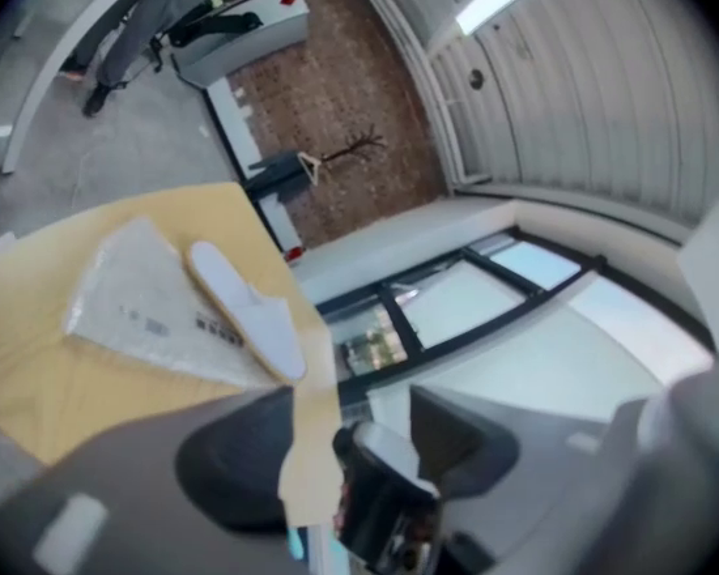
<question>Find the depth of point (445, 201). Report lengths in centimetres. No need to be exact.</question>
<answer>238 centimetres</answer>
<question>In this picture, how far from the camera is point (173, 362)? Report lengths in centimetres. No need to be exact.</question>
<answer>14 centimetres</answer>
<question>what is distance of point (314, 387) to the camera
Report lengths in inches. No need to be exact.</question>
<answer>17 inches</answer>
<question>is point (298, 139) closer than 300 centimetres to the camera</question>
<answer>yes</answer>
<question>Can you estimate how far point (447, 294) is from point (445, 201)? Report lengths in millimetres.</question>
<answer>1562 millimetres</answer>
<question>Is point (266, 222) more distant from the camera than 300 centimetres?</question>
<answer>no</answer>
